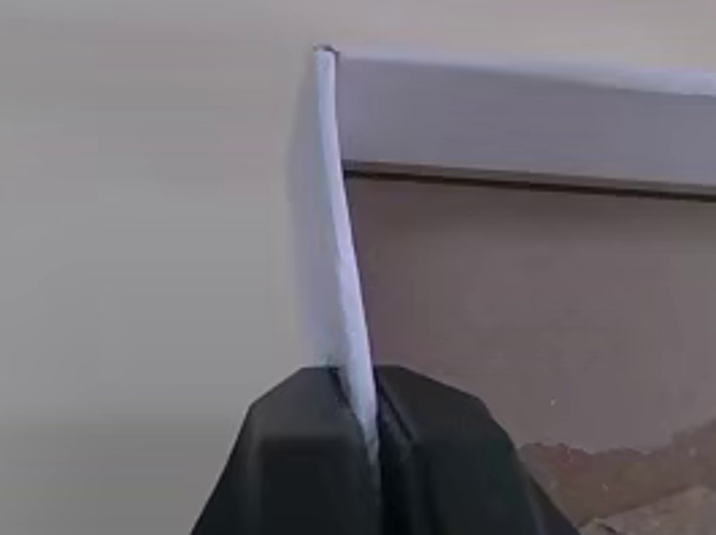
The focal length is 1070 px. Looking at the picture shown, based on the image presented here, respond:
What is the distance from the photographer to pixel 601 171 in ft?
0.420

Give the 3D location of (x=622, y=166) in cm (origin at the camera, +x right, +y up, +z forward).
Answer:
(3.0, 1.2, 12.8)

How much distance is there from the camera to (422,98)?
0.376ft

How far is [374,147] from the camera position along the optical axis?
0.388 feet

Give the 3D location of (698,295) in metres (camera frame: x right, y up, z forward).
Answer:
(0.039, -0.003, 0.126)

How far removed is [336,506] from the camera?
6.9 cm

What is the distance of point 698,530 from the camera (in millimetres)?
111

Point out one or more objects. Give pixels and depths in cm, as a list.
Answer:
- box (703, 131): 12.8 cm

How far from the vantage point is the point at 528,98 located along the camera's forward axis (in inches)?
4.66

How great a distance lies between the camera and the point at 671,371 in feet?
0.392

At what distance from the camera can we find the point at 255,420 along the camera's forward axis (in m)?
0.080
